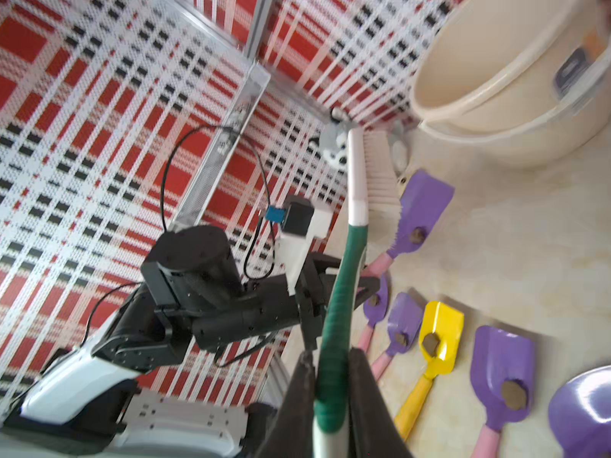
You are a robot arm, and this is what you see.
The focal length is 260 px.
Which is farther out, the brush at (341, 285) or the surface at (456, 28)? surface at (456, 28)
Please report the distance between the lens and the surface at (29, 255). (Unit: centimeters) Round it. 63
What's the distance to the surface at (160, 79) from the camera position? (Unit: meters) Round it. 0.70
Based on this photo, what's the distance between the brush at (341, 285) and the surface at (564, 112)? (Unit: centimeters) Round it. 34
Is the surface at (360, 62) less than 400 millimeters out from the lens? No.
